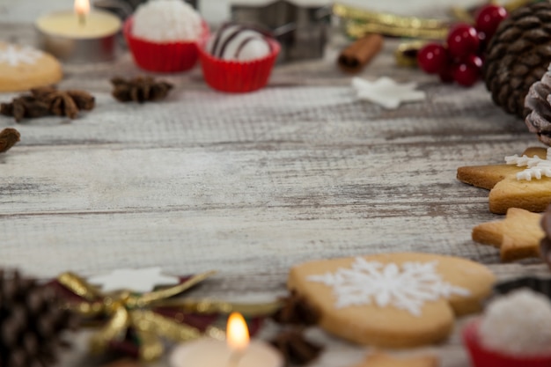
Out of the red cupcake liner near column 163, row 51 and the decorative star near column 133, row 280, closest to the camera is the decorative star.
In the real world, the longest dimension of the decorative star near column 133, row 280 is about 0.04 metres.
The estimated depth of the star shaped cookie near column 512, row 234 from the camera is 0.60 metres.
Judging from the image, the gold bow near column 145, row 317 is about 0.08 metres long.
